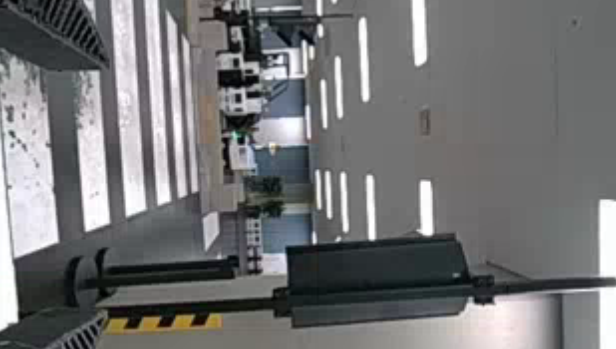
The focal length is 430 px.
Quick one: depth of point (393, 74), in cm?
roughly 548.5 cm
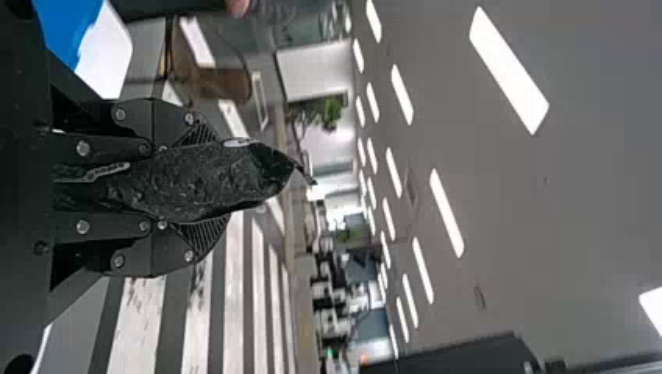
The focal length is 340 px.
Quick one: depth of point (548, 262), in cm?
roughly 255.8 cm
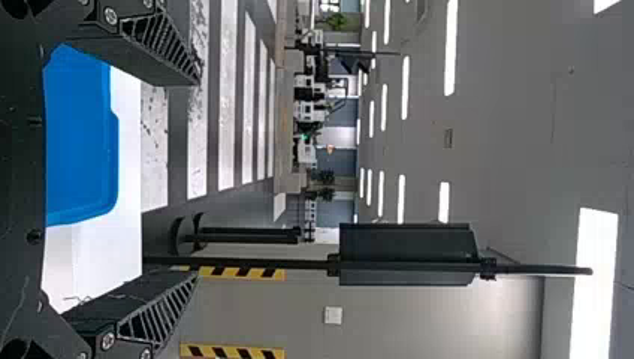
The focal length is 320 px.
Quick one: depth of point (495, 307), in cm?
roughly 234.9 cm
